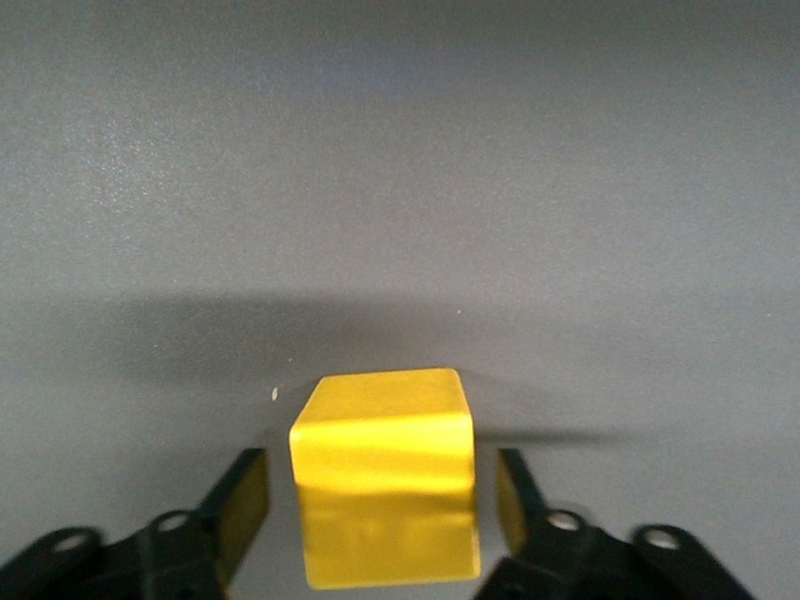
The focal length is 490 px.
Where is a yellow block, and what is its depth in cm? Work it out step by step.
Location: (381, 443)
Edges: (297, 485), (474, 472)
Span in the image = √((474 − 297)² + (485 − 472)²) = 177 px
Real span ≈ 4.7 cm
Depth = focal length × real span ÷ span in the image = 490 × 4.7 ÷ 177 = 13.0 cm
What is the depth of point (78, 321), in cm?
17.4
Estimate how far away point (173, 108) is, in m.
0.165
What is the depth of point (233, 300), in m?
0.173
